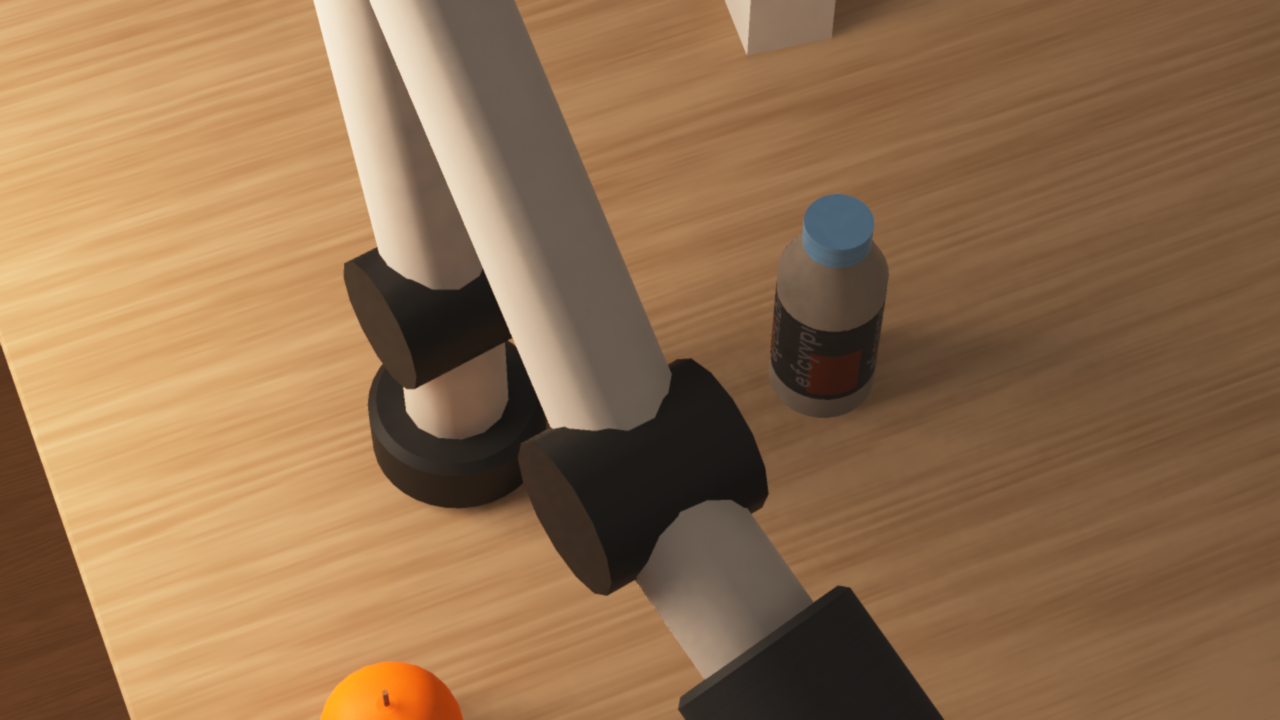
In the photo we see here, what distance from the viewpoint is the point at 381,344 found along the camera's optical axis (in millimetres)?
1082

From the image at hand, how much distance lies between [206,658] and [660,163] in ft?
1.105

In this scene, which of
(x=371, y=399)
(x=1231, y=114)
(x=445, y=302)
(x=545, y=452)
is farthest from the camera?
(x=1231, y=114)

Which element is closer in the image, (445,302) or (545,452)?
(545,452)

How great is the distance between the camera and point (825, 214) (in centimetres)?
110.4

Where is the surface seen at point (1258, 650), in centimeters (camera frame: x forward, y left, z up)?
(111.6, -26.7, -12.5)

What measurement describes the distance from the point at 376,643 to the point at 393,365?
0.410ft

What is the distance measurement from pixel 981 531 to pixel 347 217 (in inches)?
13.41

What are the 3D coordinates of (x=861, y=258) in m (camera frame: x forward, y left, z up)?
(1.104, -0.095, 0.043)

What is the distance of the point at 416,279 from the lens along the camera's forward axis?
3.437 ft

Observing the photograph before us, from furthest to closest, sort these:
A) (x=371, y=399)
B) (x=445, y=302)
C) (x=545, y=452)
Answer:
(x=371, y=399), (x=445, y=302), (x=545, y=452)

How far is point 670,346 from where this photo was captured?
1.205 meters

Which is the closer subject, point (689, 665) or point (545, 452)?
point (545, 452)

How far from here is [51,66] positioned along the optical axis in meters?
1.299

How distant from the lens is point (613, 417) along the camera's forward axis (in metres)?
0.877

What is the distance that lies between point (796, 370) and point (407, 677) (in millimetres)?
234

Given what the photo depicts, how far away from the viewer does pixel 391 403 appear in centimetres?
114.3

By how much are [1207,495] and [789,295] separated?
213 mm

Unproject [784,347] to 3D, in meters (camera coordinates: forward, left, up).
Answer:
(1.154, -0.064, 0.006)

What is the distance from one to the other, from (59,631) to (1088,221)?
1.014m

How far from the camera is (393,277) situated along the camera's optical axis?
1.049 meters

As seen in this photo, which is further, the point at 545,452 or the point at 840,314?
the point at 840,314

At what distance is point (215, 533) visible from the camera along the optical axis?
114.5cm
